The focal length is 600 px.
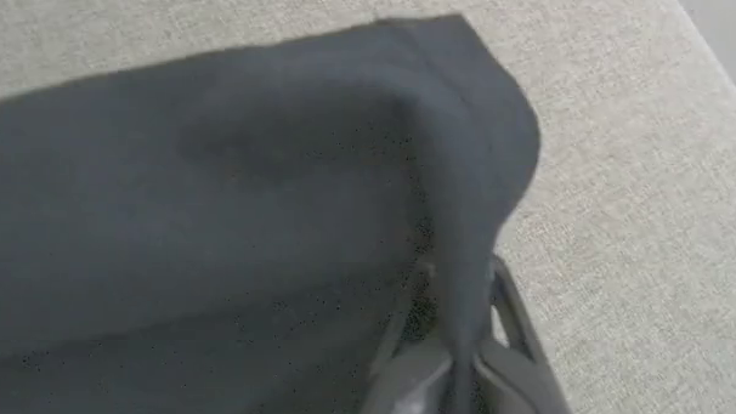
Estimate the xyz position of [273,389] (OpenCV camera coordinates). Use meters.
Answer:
(-0.026, 0.053, 0.178)

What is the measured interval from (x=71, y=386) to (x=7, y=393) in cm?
1.7

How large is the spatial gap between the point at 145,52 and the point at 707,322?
22.5 cm

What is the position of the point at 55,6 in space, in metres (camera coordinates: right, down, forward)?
(-0.110, -0.071, 0.226)

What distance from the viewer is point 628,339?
20.4 cm

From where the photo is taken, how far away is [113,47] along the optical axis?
22.1 centimetres

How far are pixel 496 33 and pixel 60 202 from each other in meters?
0.167

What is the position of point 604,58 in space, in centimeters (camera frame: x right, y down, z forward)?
(10.0, -6.3, 24.5)

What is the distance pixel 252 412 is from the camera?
0.180 m

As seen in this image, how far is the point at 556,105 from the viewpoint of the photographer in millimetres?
234

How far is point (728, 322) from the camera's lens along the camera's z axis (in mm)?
209

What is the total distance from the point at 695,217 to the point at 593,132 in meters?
0.052

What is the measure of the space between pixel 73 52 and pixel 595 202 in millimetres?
195

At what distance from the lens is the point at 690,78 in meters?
0.246

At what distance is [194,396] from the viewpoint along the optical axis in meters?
0.180

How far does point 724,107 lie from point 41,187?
254 mm

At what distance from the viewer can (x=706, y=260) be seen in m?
0.217

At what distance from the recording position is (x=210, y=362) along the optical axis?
0.180 metres
